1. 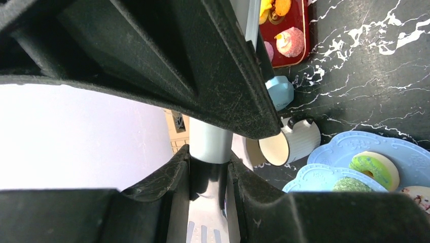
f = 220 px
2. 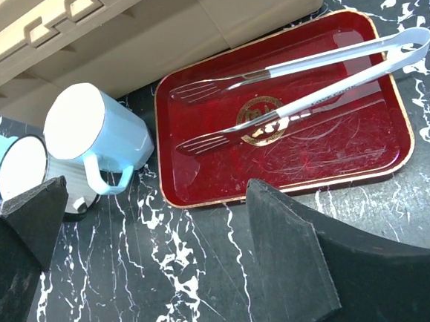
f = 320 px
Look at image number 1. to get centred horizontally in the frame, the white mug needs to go left.
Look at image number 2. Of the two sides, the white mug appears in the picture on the left.
